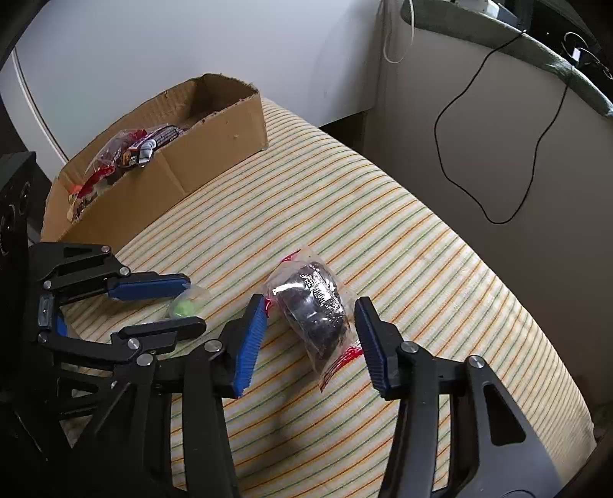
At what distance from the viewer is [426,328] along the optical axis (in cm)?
12.7

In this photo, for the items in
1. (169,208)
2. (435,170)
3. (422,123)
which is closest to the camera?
(169,208)

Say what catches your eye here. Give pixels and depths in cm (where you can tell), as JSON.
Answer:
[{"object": "black cable", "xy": [500, 223]}, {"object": "cardboard box", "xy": [214, 145], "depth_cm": 17.8}]

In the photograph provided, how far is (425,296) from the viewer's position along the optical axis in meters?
0.14

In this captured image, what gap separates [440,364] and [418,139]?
1.599 feet

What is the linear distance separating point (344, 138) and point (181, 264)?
57.0cm

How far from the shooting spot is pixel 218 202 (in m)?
0.19

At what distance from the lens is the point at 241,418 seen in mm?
106

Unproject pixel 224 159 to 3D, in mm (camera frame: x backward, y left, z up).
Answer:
(-197, 76, 76)

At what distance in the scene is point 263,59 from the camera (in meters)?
0.28

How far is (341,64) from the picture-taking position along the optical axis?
36.0 centimetres

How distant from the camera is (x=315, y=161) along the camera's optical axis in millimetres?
207

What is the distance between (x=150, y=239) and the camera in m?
0.17

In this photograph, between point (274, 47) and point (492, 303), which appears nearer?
point (492, 303)

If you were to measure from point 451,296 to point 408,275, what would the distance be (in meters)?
0.04

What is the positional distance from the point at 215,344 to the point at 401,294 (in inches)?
4.48

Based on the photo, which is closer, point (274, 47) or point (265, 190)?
point (265, 190)

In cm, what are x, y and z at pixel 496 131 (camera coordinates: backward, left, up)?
(-26.9, -31.7, 18.8)
